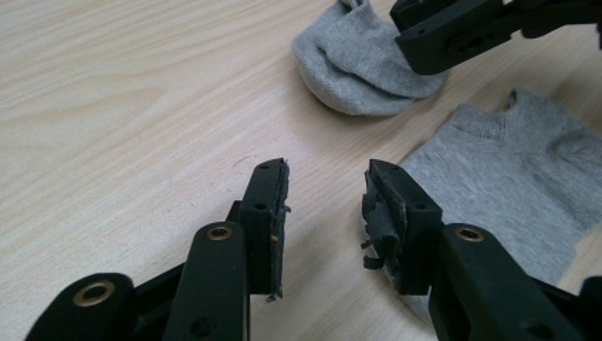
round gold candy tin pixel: No round gold candy tin in view
